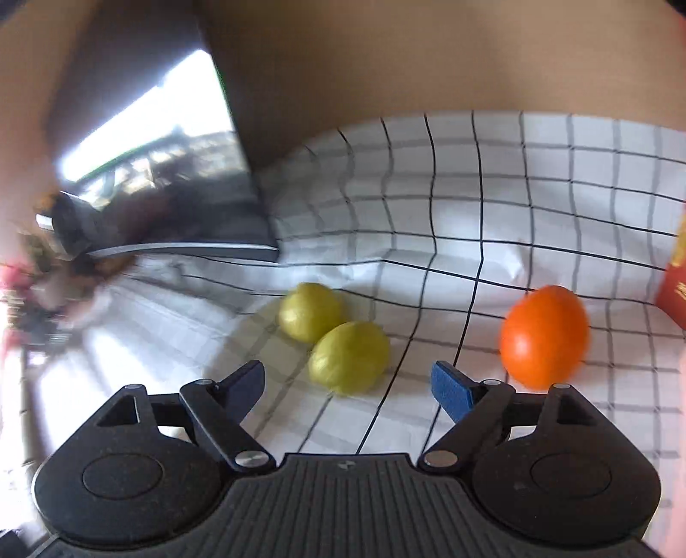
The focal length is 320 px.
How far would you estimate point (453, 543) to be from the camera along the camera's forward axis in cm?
3.4

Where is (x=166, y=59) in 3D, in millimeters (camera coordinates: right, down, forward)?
(-167, -214, 201)

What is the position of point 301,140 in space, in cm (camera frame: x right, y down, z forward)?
(-5.6, -18.3, 35.7)

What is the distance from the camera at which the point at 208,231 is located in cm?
33.1

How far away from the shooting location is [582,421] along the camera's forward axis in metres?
0.06

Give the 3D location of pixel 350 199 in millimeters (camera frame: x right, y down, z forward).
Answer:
(3, -96, 327)

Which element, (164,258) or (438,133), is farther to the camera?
(164,258)

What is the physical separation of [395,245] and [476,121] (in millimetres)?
148

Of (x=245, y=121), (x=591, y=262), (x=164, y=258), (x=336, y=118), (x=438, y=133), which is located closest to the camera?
(x=591, y=262)

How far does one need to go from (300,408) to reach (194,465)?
8.78 inches

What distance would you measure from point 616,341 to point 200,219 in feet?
1.41

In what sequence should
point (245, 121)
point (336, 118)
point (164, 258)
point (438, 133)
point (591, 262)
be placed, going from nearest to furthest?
point (591, 262) < point (438, 133) < point (336, 118) < point (245, 121) < point (164, 258)

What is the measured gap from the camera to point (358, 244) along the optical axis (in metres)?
0.34

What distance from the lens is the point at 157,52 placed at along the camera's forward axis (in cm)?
19.9

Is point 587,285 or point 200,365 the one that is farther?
point 200,365

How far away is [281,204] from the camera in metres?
0.38

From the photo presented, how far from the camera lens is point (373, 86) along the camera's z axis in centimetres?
27.5

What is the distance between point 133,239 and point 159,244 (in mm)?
104

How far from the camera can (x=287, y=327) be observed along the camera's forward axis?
0.966ft

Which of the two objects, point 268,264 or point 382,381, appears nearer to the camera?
point 382,381

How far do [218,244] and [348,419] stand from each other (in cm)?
23.0

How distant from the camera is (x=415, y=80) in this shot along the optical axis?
0.25 metres

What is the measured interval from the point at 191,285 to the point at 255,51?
325mm
